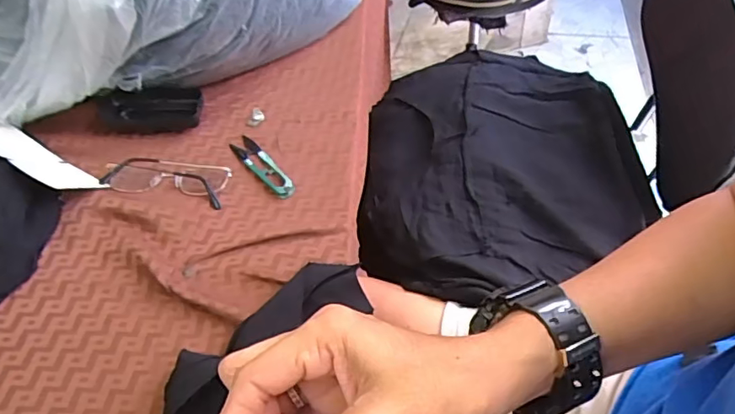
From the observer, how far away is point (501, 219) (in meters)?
0.594

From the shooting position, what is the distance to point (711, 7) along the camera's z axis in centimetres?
59.7

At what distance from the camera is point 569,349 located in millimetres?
249

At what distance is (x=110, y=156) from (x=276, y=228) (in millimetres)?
215

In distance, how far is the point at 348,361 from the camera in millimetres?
228

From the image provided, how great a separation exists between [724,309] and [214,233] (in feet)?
1.307

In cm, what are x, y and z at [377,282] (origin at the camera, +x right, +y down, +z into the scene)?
(1.1, 8.5, 60.3)

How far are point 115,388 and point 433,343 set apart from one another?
0.292 m

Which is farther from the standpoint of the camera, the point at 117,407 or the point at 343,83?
the point at 343,83

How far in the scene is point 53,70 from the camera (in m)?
0.496

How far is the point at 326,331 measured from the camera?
231 mm

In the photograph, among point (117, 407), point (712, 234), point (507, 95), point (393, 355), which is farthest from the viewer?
point (507, 95)

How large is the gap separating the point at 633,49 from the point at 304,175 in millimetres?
1450

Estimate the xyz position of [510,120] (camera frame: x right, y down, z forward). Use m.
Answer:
(0.187, -0.112, 0.690)

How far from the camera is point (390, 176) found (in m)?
0.688

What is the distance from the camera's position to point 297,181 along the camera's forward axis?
0.531 metres

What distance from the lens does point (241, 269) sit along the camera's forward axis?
46.5 cm

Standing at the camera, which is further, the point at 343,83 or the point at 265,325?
the point at 343,83

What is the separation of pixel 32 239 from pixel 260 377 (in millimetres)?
366

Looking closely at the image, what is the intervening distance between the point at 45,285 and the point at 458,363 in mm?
403

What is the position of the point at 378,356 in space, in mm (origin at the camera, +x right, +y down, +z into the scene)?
(5, 64, 226)

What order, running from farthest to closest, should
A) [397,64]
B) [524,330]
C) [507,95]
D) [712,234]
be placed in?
[397,64] > [507,95] > [712,234] > [524,330]

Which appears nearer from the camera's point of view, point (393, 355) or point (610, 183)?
point (393, 355)
